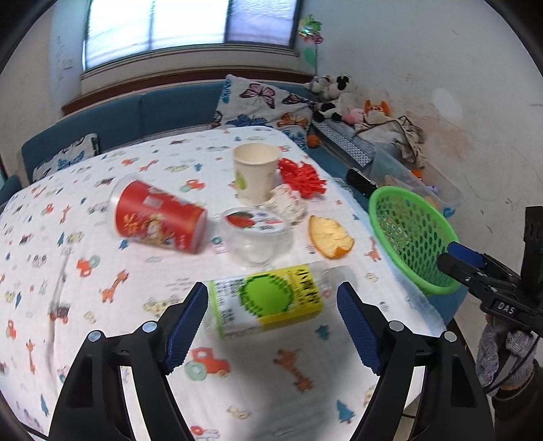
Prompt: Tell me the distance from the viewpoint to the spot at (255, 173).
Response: It's roughly 27.5 centimeters from the lens.

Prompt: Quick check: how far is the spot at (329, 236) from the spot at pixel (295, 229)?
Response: ~5.2 centimeters

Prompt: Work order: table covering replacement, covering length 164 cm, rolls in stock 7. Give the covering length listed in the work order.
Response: The covering length listed is 164 cm.

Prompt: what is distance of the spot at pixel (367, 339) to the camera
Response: The camera is 7.3 centimeters from the spot at pixel (367, 339).

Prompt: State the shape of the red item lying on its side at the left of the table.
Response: A cylinder

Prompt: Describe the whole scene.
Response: A table with a colourful printed white covering holds a red can, a container with a yellow-green label and several other small items. A green basin sits at the right, and a dark blue seat with patterned cushions runs behind the table below a window. Black gripper parts reach in from the bottom and right edges.

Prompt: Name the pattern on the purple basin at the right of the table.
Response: The basin at the right is green, not purple, and it looks plain with no printed pattern.

